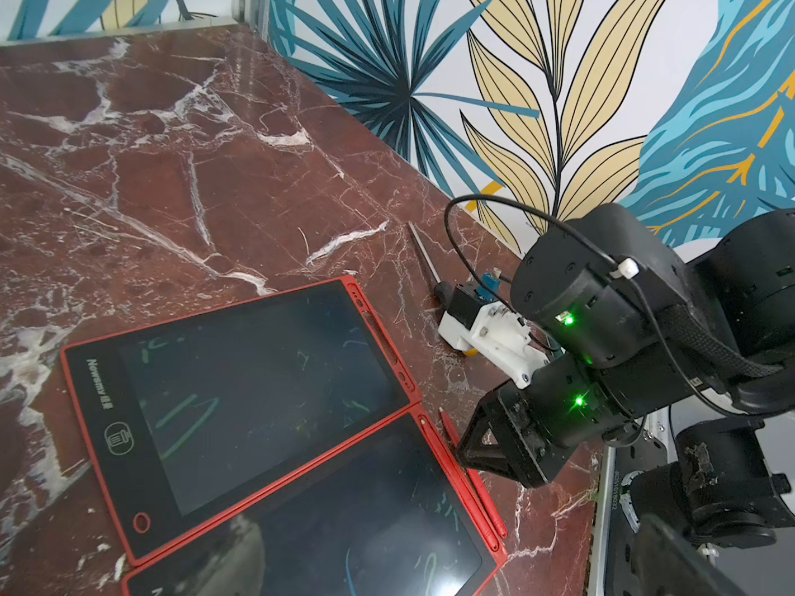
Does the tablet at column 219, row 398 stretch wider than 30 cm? No
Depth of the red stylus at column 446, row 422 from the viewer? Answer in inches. Approximately 14.2 in
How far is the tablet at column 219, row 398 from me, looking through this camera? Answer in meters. Approximately 0.279 m
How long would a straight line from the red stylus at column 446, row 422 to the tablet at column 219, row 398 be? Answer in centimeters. Approximately 19.1 cm
